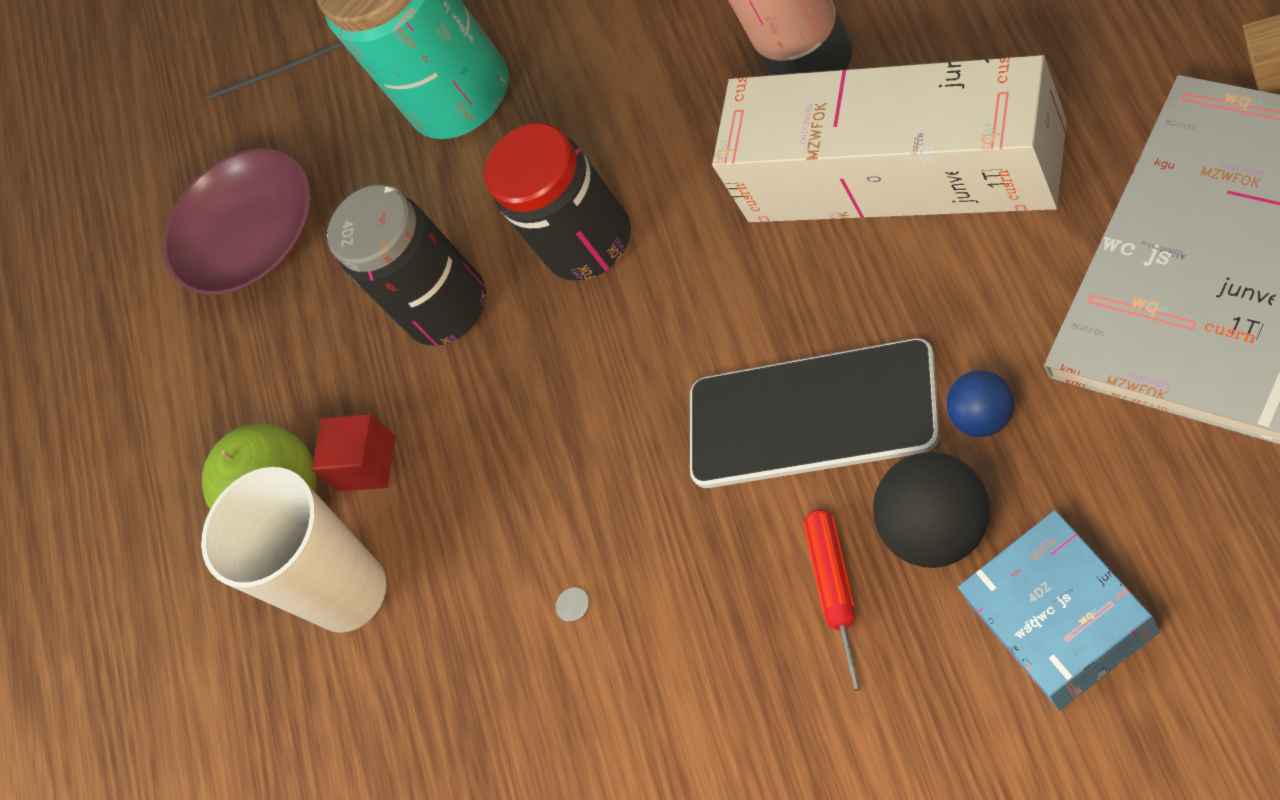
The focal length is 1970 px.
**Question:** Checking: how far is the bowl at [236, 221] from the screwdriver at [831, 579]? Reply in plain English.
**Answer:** Approximately 23.1 inches.

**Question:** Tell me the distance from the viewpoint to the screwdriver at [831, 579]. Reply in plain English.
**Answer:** Around 45.5 inches.

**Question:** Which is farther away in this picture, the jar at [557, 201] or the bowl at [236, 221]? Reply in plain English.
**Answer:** The bowl is further away.

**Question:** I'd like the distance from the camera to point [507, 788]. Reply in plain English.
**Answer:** About 47.1 inches from the camera.

